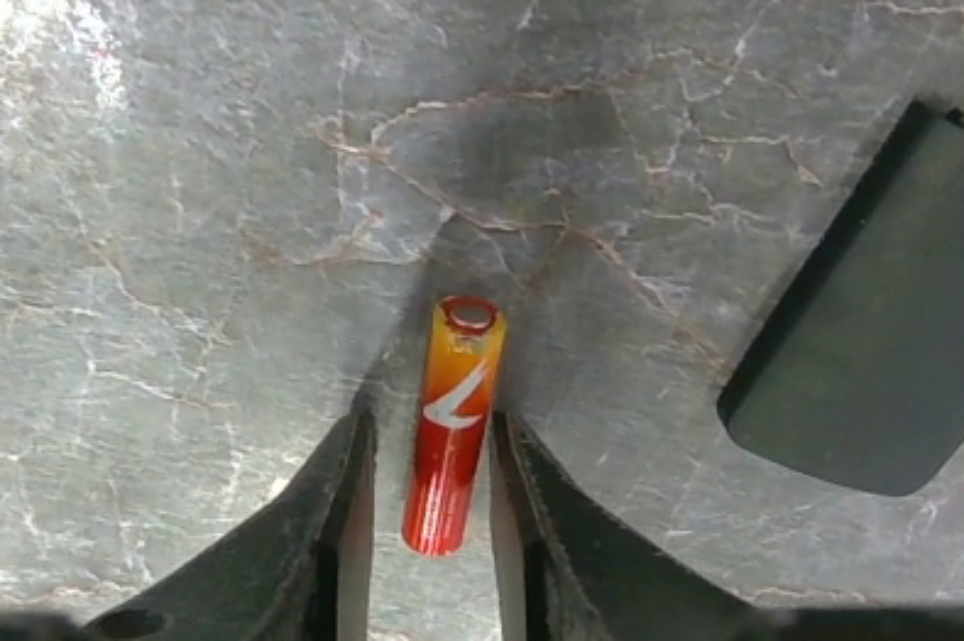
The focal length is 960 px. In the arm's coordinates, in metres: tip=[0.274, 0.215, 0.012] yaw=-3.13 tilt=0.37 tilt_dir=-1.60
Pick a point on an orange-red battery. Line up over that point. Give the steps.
Orange-red battery: at (466, 326)
Going straight down, the gripper lands at: (429, 434)
Error right in the image ≈ 0.006 m
Error up in the image ≈ 0.022 m
Image right, in the arm's axes = (cos(yaw), sin(yaw)) = (cos(-3.13), sin(-3.13)) = (-1.000, -0.012)
Image up, in the arm's axes = (-sin(yaw), cos(yaw)) = (0.012, -1.000)
Move = error right × image right + error up × image up = 0.006 × (-1.000, -0.012) + 0.022 × (0.012, -1.000) = (-0.006, -0.022) m
New position = tip + move = (0.274, 0.215) + (-0.006, -0.022) = (0.268, 0.193) m
Distance to move = √((-0.006)² + (-0.022)²) = 0.023 m
Lined up before moving (within 0.02 m)? 0.023 ≥ 0.02, so no
